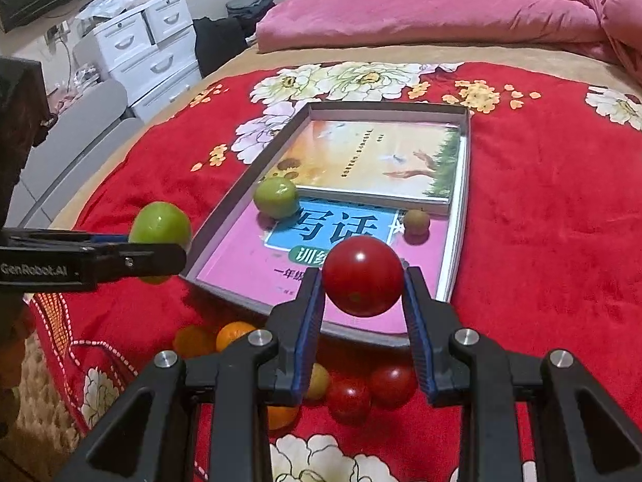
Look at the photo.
Compare the true physical dimensions of the red tomato seen at column 361, row 270 and the big green fruit seen at column 274, row 198. Which is smaller?
A. the red tomato
B. the big green fruit

A

Does sliding the red tomato seen at column 361, row 270 across to the grey shallow box seen at column 234, row 202 bring it closer to the camera or take it farther from the camera?
A. closer
B. farther

B

From the camera's view, to reach the red tomato seen at column 361, row 270, which way must the grey shallow box seen at column 234, row 202 travel horizontally?
A. left
B. right

B

how far and which way, in camera directions (left/right, up/down, forward/back), is the red tomato seen at column 361, row 270 from the big green fruit seen at column 274, row 198?
A. 3 inches left, 1 inch up, 7 inches back
B. 3 inches right, 1 inch up, 7 inches back
C. 3 inches left, 1 inch down, 7 inches back
D. 3 inches right, 1 inch down, 7 inches back

D

